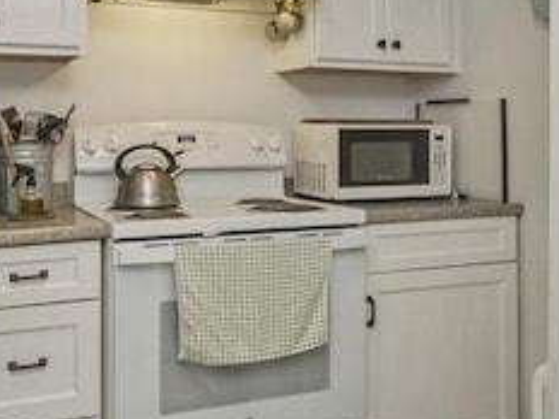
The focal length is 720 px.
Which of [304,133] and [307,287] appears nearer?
[307,287]

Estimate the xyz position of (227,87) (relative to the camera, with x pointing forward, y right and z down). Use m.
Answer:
(2.98, -0.22, -0.52)

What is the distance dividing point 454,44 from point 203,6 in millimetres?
1073

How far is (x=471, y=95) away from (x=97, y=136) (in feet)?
5.07

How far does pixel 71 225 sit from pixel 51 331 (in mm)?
309

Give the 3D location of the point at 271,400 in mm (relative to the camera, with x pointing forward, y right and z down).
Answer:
(2355, -32, 586)

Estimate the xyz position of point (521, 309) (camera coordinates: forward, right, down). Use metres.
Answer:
(2.87, 0.92, 0.36)

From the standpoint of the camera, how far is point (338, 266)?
7.99ft

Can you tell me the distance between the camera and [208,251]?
217 centimetres

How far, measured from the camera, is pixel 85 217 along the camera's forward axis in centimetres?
234

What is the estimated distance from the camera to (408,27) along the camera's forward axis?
2.94 m

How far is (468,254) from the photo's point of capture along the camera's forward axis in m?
2.73

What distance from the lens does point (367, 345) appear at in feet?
8.41

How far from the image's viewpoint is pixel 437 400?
2722mm

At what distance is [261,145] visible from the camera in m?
2.87

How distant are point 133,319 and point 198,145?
0.85m

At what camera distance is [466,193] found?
304 cm

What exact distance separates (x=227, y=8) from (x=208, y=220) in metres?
1.13

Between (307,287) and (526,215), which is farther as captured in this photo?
(526,215)

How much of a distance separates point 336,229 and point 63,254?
2.87 feet
